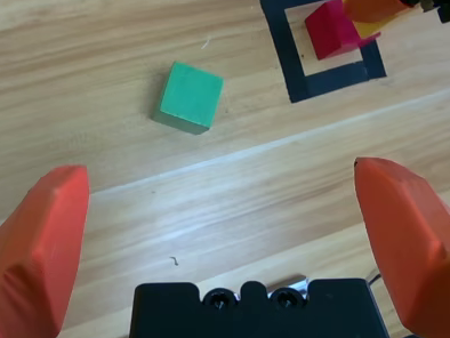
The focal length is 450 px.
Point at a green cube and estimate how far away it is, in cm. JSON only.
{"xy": [190, 98], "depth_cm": 33.0}
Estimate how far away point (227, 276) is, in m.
0.37
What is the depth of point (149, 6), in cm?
37.2
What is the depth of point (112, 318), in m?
0.34
